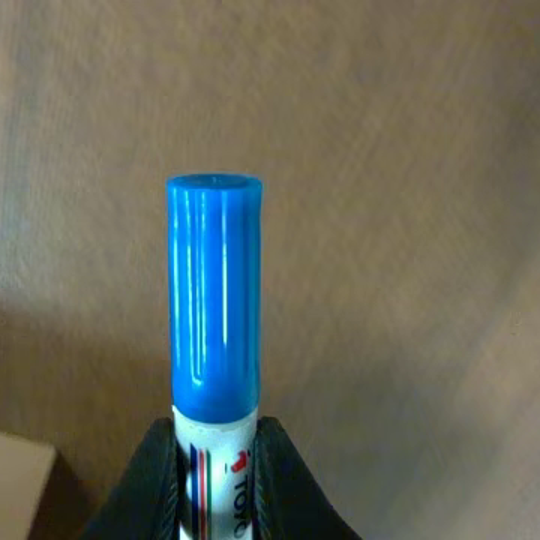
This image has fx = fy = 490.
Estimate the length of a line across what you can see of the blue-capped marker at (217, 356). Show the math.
Real span ≈ 1.4 cm
Endpoints: (171, 356), (258, 356)
Span in the image = 258 - 171 = 87 px
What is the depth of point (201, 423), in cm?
7.9
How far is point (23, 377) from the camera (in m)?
0.24
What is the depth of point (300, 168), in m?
0.21
